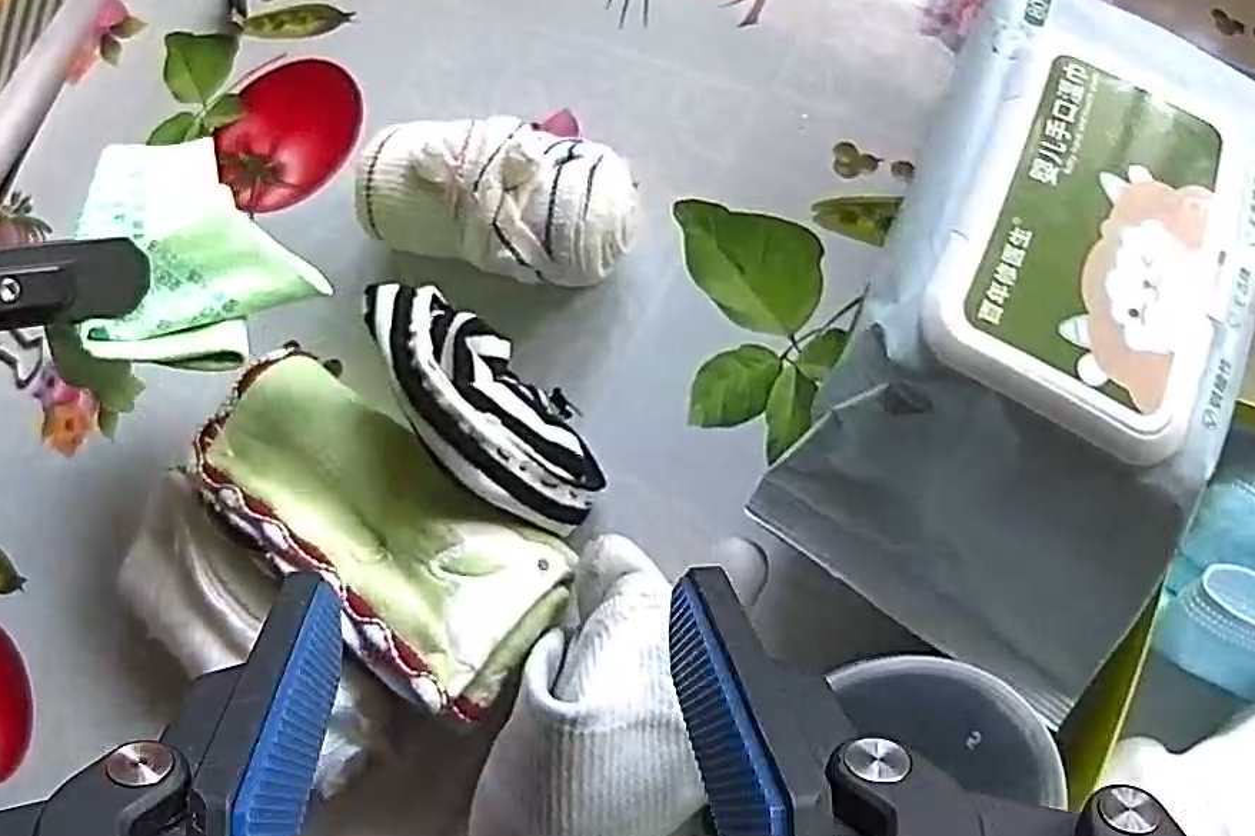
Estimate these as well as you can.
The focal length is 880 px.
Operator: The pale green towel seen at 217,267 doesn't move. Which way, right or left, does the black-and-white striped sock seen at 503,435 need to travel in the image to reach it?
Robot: left
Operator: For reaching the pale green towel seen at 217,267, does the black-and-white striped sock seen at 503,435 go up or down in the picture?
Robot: up
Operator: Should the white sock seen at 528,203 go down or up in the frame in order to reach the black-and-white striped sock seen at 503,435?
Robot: down
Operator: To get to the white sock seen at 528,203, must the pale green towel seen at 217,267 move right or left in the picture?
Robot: right
